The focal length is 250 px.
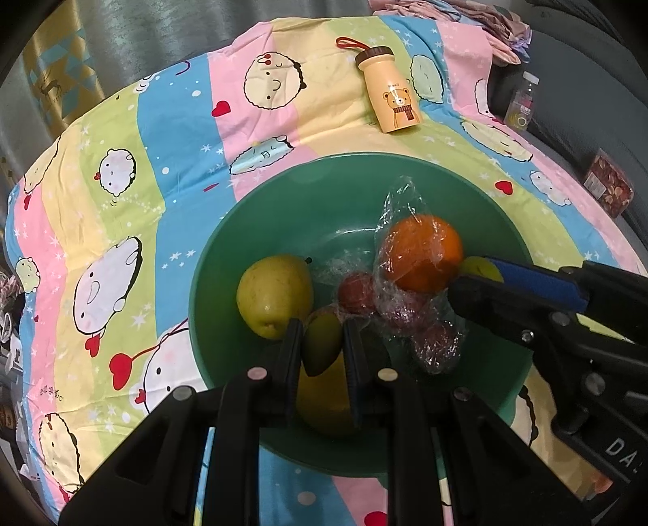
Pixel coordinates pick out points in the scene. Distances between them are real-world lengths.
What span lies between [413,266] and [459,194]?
0.218ft

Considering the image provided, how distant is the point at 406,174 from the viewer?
0.18 m

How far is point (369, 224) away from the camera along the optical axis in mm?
216

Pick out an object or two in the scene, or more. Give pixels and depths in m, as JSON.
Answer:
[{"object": "small green oblong fruit", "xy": [321, 342], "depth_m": 0.108}, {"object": "larger yellow fruit", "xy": [324, 400], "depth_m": 0.123}]

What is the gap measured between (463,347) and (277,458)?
151 millimetres

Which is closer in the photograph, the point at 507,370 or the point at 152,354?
the point at 507,370

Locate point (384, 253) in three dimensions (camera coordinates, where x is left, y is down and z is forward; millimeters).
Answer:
(-40, -8, 166)

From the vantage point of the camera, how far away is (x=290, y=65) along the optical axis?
10.95 inches

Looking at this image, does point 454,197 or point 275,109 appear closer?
point 454,197

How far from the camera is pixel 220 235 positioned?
15.5 centimetres

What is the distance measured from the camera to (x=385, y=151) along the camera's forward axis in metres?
0.30

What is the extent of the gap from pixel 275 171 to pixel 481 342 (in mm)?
296

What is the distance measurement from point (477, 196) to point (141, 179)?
16.66 inches

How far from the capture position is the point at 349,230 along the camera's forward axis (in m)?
0.22

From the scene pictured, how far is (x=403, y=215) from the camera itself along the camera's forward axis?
6.43 inches

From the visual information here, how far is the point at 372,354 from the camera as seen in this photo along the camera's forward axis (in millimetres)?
92

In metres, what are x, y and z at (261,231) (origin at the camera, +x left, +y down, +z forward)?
(0.048, -0.025, 0.183)

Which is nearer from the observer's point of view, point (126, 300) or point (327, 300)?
point (327, 300)
